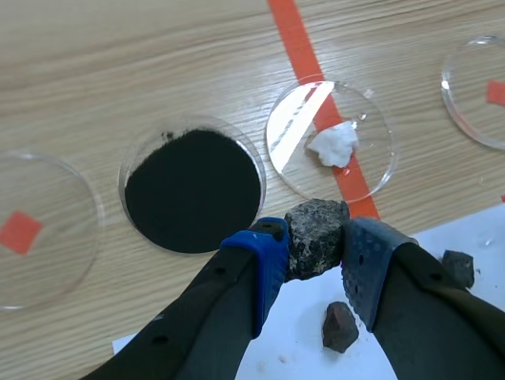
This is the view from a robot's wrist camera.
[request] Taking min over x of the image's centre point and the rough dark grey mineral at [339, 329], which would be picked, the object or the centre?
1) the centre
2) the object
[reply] 1
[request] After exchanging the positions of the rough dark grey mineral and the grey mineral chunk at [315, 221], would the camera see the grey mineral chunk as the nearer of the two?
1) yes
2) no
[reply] 2
